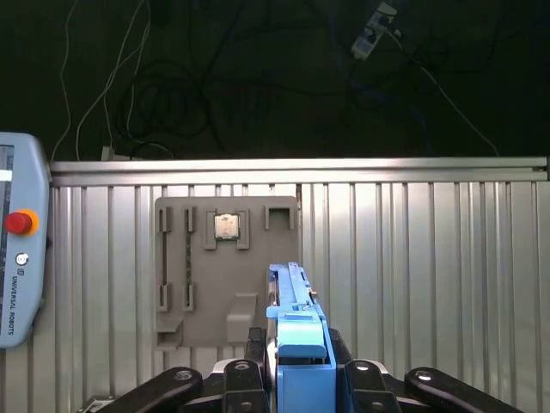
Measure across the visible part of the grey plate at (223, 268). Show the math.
True size: about 21.6 cm
Opposite edges: (226, 197), (228, 345)
Size in the image = sqrt((228 - 226)^2 + (345 - 197)^2) = 148 px
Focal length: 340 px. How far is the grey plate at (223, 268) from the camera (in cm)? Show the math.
Depth = focal length * true size / size in the image = 340 * 21.6 / 148 = 49.6 cm
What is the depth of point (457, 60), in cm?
136.9
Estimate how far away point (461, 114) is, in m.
1.372
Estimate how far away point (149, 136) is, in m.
1.346
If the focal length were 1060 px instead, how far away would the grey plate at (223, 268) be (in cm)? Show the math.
Depth = focal length * true size / size in the image = 1060 * 21.6 / 148 = 154.7 cm
